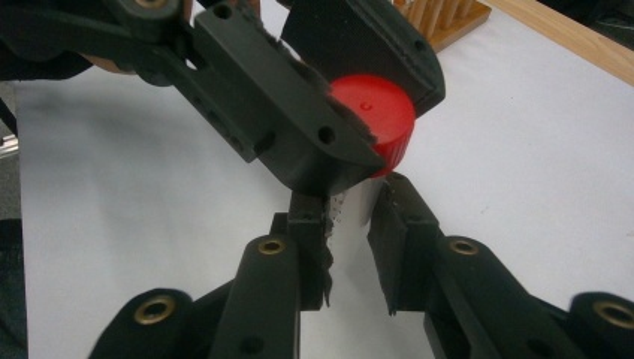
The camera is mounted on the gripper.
(1) Which has the lower depth value, point (440,299) or point (625,130)? Reply in plain English.
Solution: That's point (440,299).
(2) Which has the lower depth value, point (75,246) or point (485,142)? Reply in plain English.
Solution: That's point (75,246).
(3) Which has the lower depth value, point (449,189) or point (486,97)? Reply in plain English.
Solution: That's point (449,189).
(4) how far between point (440,299) and point (45,151)
Reply in plain English.
Solution: Approximately 11.9 inches.
(5) Distance of point (45,151) from the lens? Reply in plain English.
Solution: Estimated at 9.9 inches.
